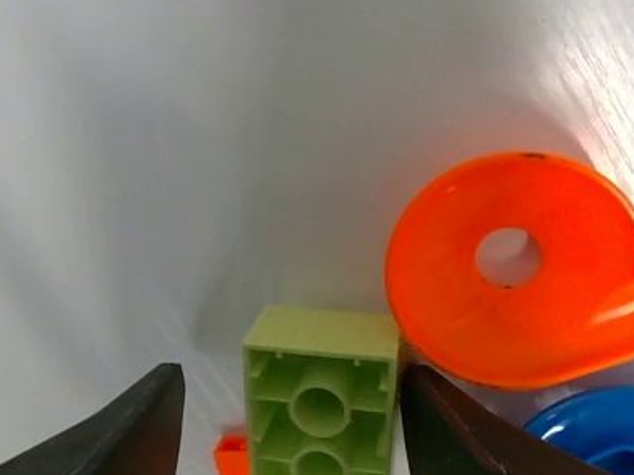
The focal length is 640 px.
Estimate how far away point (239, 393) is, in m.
0.161
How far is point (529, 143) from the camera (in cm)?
12.5
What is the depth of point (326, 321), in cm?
14.1
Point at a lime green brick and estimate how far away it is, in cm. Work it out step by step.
Position in the image: (321, 368)
Opposite edges: (248, 417), (392, 427)
Span in the image = sqrt((392 - 248)^2 + (427 - 417)^2) = 144 px
Actual span ≈ 3.1 cm
Distance from the camera = focal length * actual span / span in the image = 640 * 3.1 / 144 = 13.8 cm
